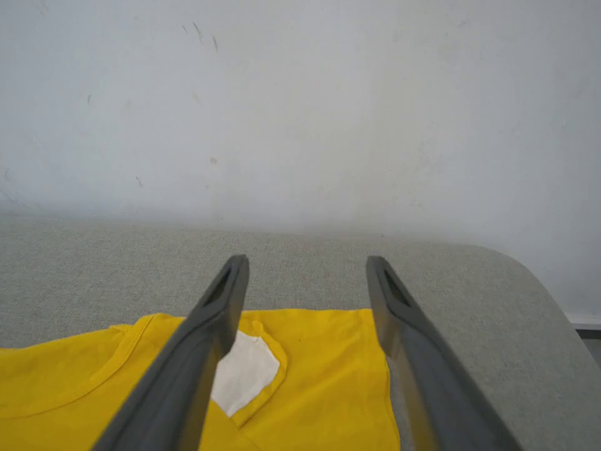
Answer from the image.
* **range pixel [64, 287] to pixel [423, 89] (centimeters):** 44.6
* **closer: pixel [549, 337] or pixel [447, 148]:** pixel [549, 337]
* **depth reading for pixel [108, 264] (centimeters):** 33.8
